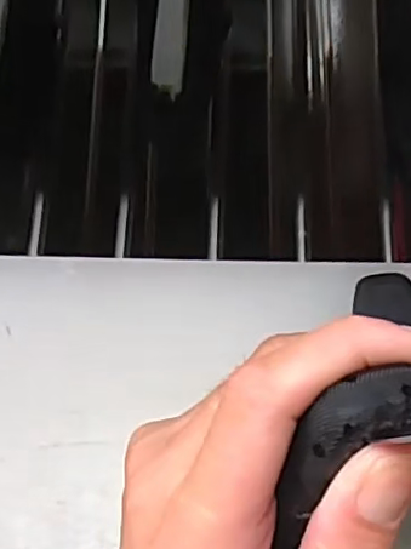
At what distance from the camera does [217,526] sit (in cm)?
17.0

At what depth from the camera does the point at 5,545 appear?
0.394m

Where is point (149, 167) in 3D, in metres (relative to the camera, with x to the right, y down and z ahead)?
(-0.040, -0.076, 0.543)

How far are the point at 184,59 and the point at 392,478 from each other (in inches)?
17.04

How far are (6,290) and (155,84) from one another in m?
0.188

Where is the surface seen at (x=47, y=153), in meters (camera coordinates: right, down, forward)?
(-0.115, -0.087, 0.553)

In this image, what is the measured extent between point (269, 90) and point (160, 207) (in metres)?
0.340

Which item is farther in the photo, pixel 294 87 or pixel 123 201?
pixel 294 87

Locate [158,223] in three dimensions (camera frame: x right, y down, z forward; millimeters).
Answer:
(-34, -36, 536)

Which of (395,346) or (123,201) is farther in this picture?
(123,201)

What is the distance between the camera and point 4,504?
0.402m

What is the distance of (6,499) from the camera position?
1.321ft

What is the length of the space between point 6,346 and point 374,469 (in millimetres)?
316

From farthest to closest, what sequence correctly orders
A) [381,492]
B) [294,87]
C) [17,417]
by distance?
[294,87]
[17,417]
[381,492]

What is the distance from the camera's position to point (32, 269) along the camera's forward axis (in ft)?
1.531

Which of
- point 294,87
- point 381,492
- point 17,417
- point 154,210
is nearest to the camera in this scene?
point 381,492

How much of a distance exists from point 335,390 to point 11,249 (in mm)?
394

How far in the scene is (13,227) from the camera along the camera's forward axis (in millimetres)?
535

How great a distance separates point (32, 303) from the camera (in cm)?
45.6

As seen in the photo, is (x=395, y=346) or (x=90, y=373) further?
(x=90, y=373)

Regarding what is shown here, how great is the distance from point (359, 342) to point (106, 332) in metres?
0.289

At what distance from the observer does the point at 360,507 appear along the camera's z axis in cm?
17.0

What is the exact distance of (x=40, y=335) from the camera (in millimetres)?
446
